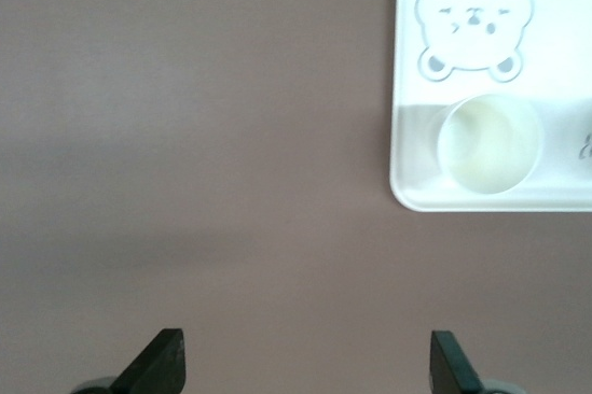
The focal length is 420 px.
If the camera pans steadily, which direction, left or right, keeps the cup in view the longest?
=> right
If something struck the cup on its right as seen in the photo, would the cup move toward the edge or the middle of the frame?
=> the middle
